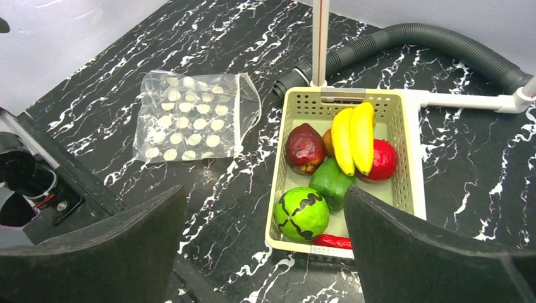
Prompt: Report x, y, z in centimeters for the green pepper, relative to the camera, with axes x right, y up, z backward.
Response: (9.6, -4.2, -42.8)

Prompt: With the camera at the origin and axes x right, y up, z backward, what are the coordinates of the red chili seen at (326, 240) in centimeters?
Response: (9.0, -13.4, -42.7)

